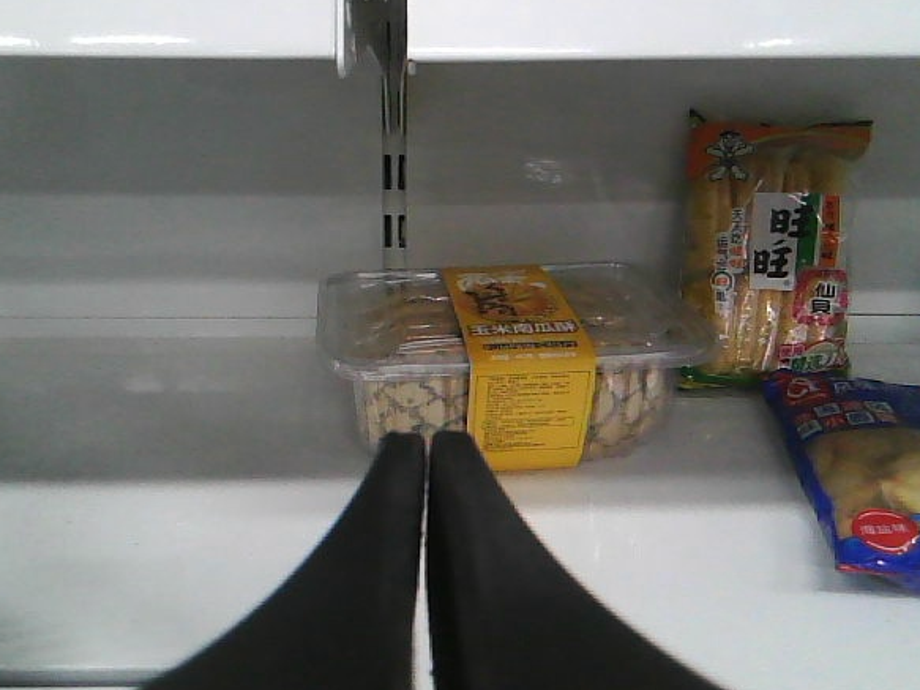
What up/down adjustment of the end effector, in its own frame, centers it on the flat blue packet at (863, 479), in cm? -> down: 17.8 centimeters
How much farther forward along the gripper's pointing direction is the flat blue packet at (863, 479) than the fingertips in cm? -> 25.9 centimeters
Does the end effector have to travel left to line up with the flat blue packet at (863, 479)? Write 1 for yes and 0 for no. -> 0
